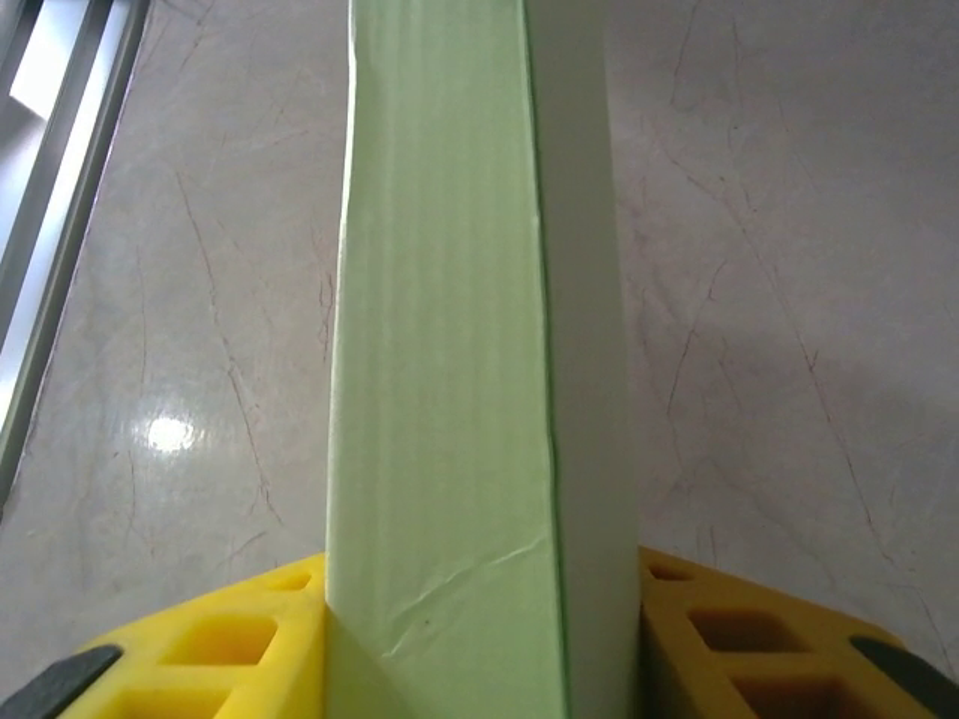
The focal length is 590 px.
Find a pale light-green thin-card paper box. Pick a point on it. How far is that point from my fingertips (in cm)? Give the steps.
Where the fingertips would meet: pixel (481, 583), depth ≈ 9.3 cm
Pale light-green thin-card paper box: pixel (484, 568), depth ≈ 7.1 cm
Forward = object depth - fingertip depth = 7.1 - 9.3 = -2.2 cm
Right of the fingertips ≈ 0.0 cm
Down from the fingertips ≈ -1.0 cm
Distance = √(forward² + right² + down²) = √((-2.2)² + 0.0² + (-1.0)²) = 2.4 cm
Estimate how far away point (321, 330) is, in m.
0.198
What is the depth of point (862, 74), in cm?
23.2
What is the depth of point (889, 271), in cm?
20.3
